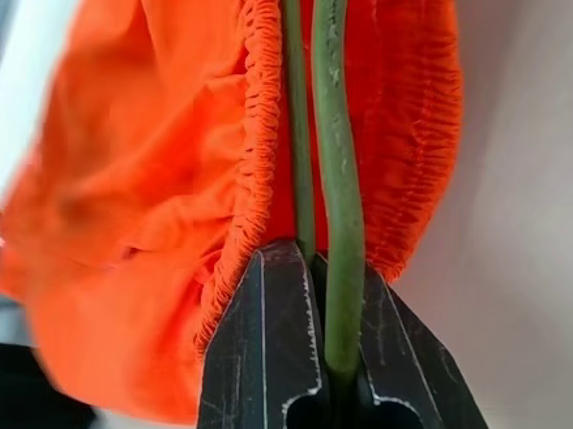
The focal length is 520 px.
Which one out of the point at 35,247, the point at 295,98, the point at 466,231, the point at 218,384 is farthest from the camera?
the point at 35,247

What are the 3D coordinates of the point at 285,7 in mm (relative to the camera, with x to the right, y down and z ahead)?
(0, -37, 92)

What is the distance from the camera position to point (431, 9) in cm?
11.3

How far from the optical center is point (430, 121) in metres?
0.12

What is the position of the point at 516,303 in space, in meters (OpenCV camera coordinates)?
(0.052, 0.020, 0.118)

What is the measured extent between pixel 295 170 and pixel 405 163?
0.04 meters

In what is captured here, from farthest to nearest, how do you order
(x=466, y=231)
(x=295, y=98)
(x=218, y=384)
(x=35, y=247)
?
(x=35, y=247) > (x=466, y=231) > (x=295, y=98) > (x=218, y=384)

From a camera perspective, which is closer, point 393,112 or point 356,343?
point 356,343

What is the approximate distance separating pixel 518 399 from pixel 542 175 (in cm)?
5.1

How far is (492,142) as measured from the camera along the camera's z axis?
0.409ft

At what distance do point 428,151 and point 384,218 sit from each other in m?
0.02

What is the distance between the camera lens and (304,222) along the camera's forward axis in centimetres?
8.8

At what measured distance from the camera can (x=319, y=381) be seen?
5.8cm

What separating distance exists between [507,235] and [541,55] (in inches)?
1.74

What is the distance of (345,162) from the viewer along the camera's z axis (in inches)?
2.57

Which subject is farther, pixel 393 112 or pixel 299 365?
pixel 393 112

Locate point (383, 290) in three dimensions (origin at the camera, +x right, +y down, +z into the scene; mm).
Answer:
(13, 10, 72)

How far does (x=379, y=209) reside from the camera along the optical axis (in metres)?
0.12

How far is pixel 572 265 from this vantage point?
11.3cm

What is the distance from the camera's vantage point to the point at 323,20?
6.7 cm

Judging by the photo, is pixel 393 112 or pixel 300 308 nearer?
pixel 300 308
